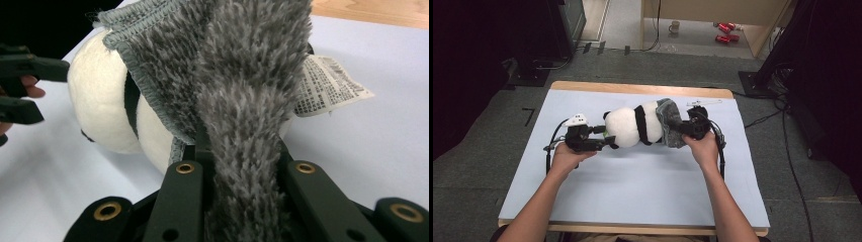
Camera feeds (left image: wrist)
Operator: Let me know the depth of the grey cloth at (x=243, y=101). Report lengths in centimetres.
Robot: 7.7 centimetres
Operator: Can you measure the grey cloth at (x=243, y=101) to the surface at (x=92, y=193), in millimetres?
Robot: 258 millimetres
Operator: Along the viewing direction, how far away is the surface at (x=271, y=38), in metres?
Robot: 0.078 metres
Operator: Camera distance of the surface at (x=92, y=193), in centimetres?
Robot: 26.1 centimetres
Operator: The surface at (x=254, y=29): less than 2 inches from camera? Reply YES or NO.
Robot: NO
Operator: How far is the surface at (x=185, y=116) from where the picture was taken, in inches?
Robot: 4.7 inches
